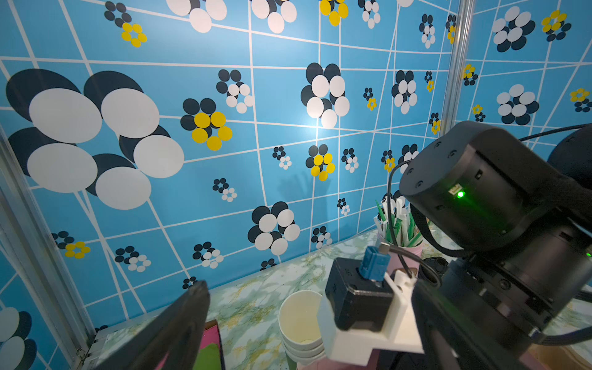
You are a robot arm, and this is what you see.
### Checking: how far is point (348, 221) from point (186, 302)? [millimetres]
roughly 751 millimeters

### More than 360 millimeters between the camera and point (348, 221)? Return a boolean.
True

### Let me check the distance from point (222, 207) to point (322, 322). [millimetres]
Approximately 496 millimeters.

### Between point (421, 324) and point (384, 74), what's the distance? [millimetres]
Close to 707 millimeters.

### How much further from the lens than point (186, 302) is point (384, 74)? [millimetres]
About 583 millimeters.

### From where this photo was taken, how far away is point (521, 279)? [millimetres]
That's 130 millimeters.

### What's the depth of point (222, 207) in this frame? [millimetres]
Approximately 566 millimeters.

### Depth of point (421, 324) from the viewer? [millimetres]
It's 88 millimeters away.

